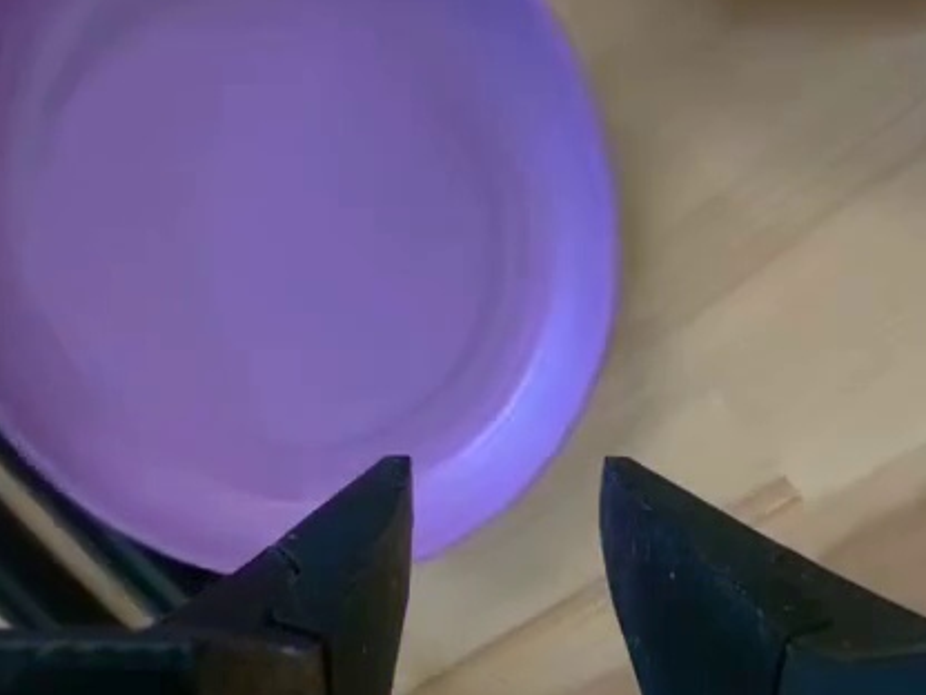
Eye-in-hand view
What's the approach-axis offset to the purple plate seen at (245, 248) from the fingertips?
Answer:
Along where the gripper points, the separation between its tips and the purple plate seen at (245, 248) is 11.2 cm.
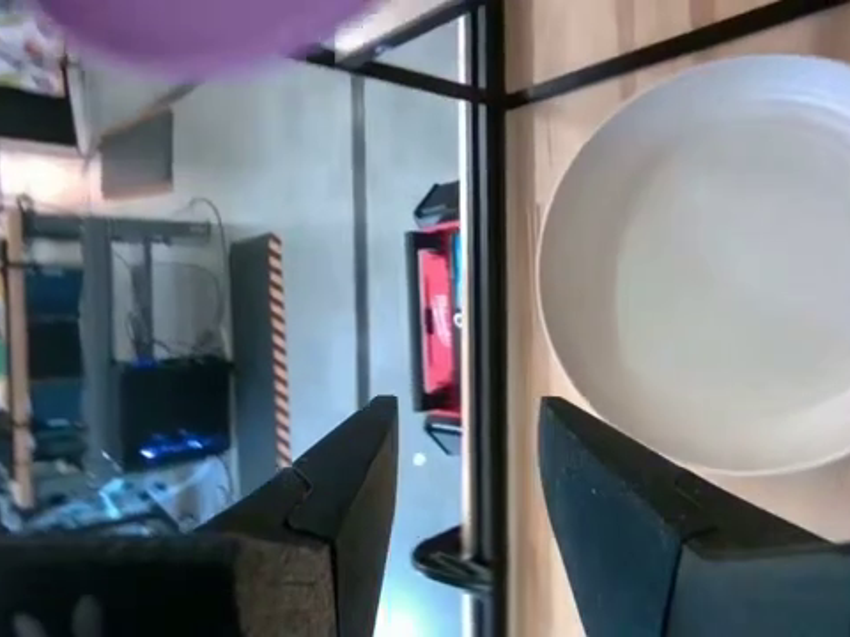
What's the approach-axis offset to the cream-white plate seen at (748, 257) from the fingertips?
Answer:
Along where the gripper points, the separation between its tips and the cream-white plate seen at (748, 257) is 18.6 cm.
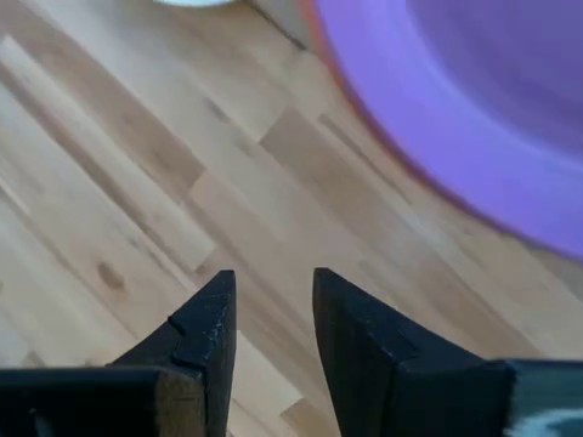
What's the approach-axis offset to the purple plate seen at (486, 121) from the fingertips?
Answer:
Along where the gripper points, the separation between its tips and the purple plate seen at (486, 121) is 16.3 cm.
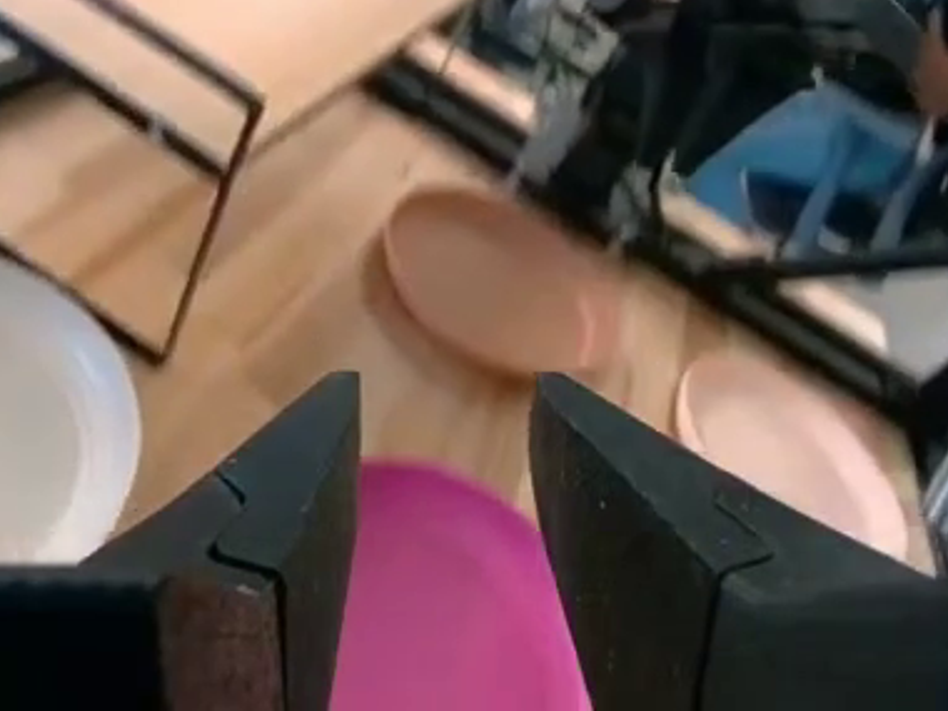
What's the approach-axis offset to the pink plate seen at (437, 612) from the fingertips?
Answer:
Along where the gripper points, the separation between its tips and the pink plate seen at (437, 612) is 21.9 cm.
